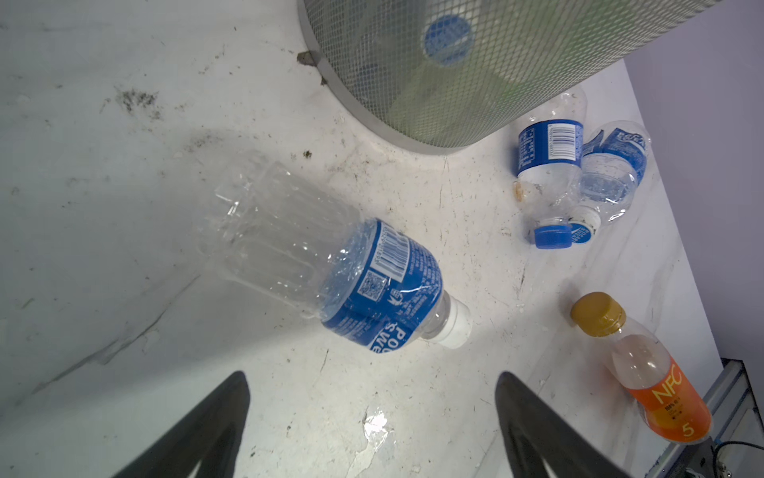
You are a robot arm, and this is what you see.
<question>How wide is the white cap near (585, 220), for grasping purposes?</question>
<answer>2.8 cm</answer>
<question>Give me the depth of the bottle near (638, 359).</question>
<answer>26.0 cm</answer>
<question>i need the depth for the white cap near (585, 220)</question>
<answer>26.2 cm</answer>
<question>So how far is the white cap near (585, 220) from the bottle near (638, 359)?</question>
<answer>13.6 cm</answer>
